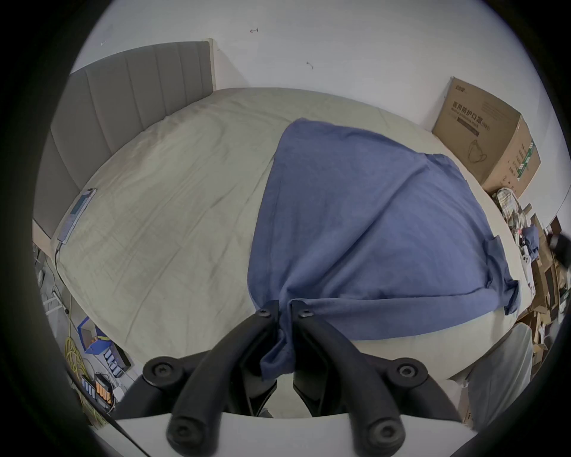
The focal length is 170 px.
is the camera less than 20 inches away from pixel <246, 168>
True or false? true
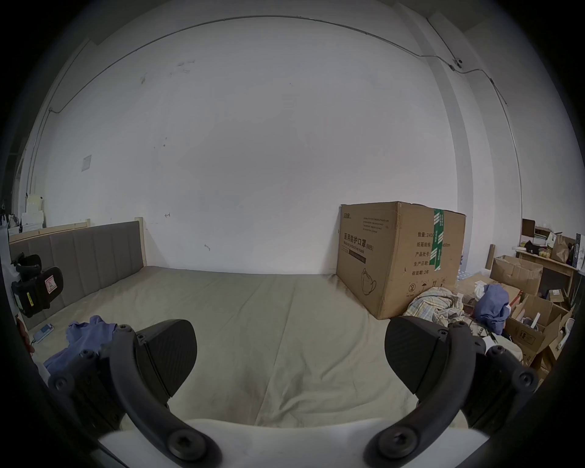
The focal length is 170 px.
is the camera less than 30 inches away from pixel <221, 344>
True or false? true
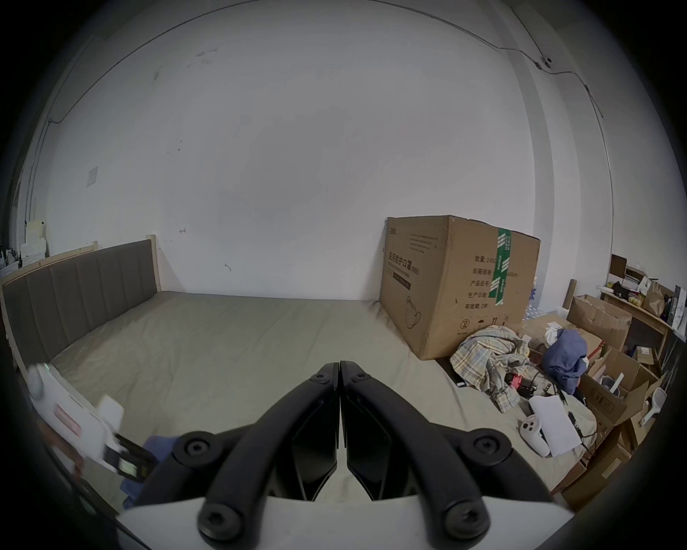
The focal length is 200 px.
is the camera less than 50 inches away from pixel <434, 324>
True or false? true
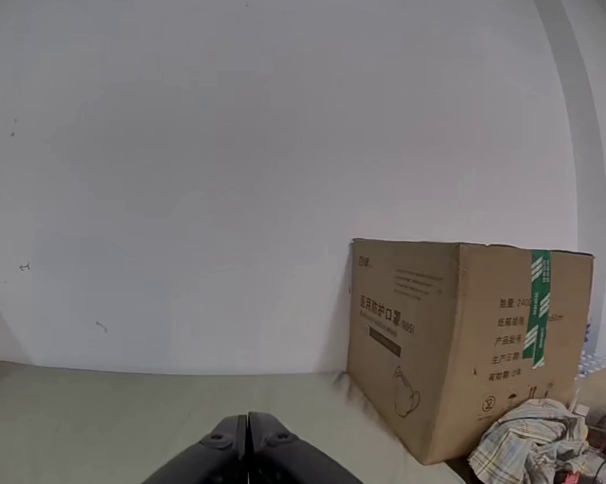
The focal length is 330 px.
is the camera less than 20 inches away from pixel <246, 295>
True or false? false
